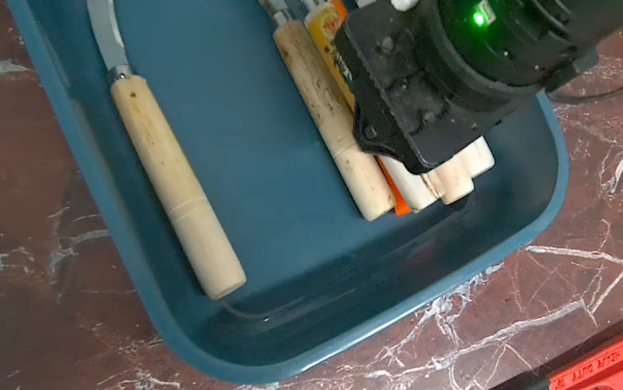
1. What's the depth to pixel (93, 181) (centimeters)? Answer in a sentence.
The camera sees pixel (93, 181) at a depth of 21.9 cm.
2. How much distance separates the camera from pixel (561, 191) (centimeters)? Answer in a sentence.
Looking through the camera, pixel (561, 191) is about 26.3 cm away.
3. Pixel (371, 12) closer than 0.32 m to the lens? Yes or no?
yes
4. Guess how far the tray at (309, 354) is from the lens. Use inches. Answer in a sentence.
From where the picture was taken, the tray at (309, 354) is about 8.5 in away.
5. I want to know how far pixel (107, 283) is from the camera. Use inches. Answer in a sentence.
From the lens, pixel (107, 283) is about 11.0 in away.
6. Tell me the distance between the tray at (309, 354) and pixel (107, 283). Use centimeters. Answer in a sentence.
The estimated distance from pixel (107, 283) to the tray at (309, 354) is 13.0 cm.
